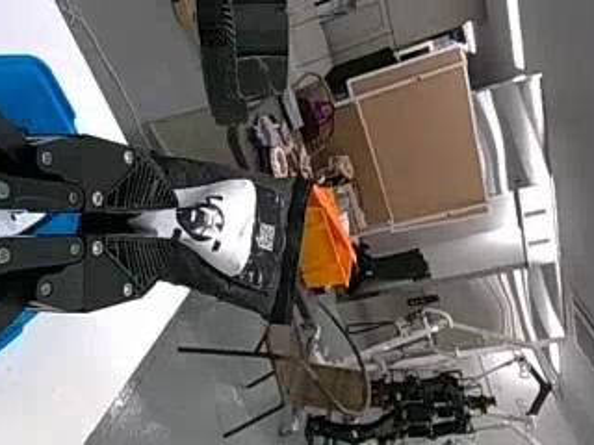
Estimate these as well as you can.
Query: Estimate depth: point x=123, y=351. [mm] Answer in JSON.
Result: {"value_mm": 579}
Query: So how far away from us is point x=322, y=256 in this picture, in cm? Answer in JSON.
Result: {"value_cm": 142.1}
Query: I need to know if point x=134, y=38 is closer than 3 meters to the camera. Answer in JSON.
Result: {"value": true}
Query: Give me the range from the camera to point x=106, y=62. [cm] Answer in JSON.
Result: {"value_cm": 195.3}
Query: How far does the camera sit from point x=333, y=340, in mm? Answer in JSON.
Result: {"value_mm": 3860}
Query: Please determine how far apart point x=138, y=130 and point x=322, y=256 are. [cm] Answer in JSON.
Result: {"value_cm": 126.3}
